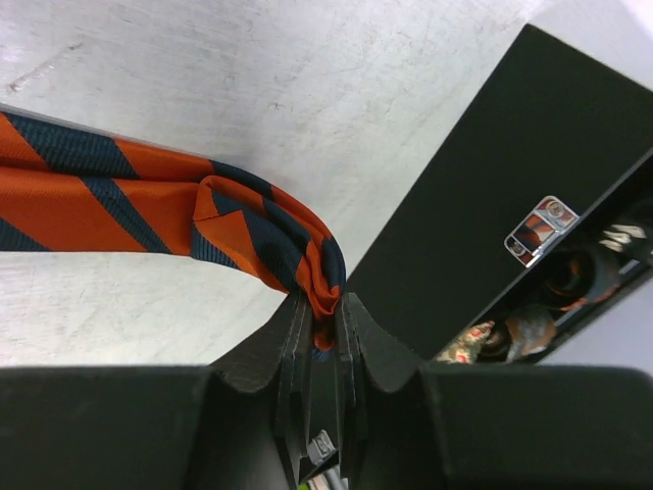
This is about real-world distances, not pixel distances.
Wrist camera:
Query: Please compute the straight-line distance between point (323, 427) and point (609, 104). Reply in plain English.
Result: Taking depth into account, point (323, 427) and point (609, 104) are 0.264m apart.
Query: Need depth of point (323, 427) from the camera. Reply in plain English.
Result: From the lens, point (323, 427) is about 0.298m away.
Query: Which is nearer in depth, point (449, 418) or point (609, 104)? Reply in plain English.
Result: When point (449, 418) and point (609, 104) are compared by distance to the camera, the closer is point (449, 418).
Query: What is the distance between the camera and point (182, 302)? Reply in plain English.
Result: The camera sees point (182, 302) at a depth of 0.202m.
Query: quick check: point (449, 51) or point (578, 347) closer to cam? Reply in plain English.
Result: Of point (449, 51) and point (578, 347), the camera is closer to point (449, 51).
Query: What distance is point (122, 313) from the camera at? Reply in plain English.
Result: From the viewpoint of this photo, point (122, 313) is 0.186m away.
